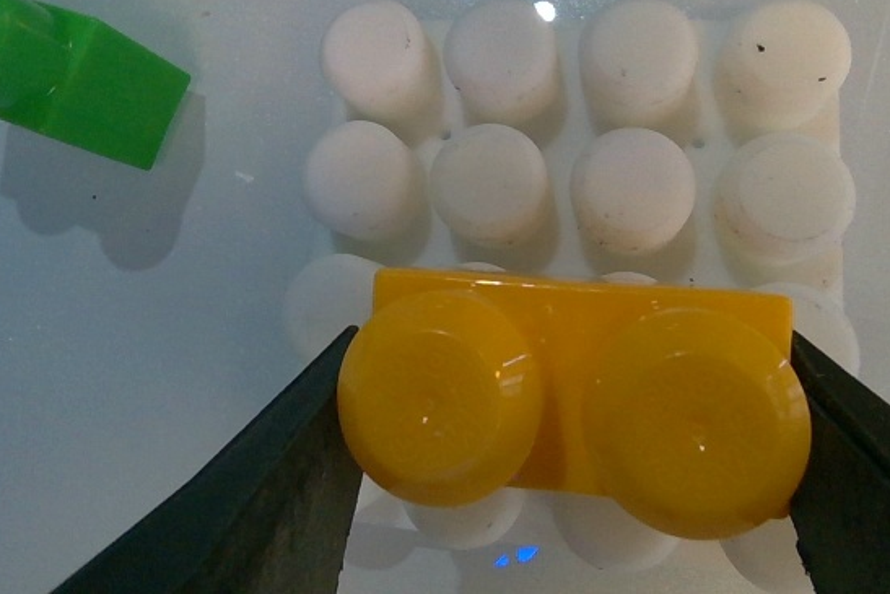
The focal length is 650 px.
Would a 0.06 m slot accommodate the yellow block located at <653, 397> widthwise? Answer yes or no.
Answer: Yes.
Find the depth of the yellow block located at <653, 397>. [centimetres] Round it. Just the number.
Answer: 7
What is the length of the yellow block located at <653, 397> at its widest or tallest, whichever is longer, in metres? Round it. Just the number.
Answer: 0.06
